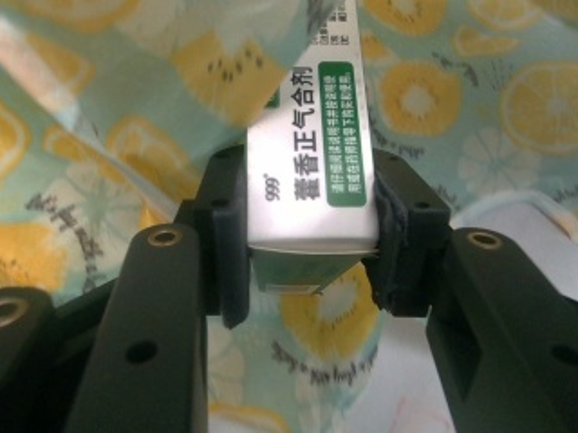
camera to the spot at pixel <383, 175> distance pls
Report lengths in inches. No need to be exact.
3 inches.

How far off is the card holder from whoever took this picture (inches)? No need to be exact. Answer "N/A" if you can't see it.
N/A

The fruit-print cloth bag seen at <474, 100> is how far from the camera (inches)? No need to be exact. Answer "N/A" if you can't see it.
8 inches.

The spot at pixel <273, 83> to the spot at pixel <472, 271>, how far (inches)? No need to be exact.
2 inches.

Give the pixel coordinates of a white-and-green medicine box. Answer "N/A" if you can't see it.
<309, 152>

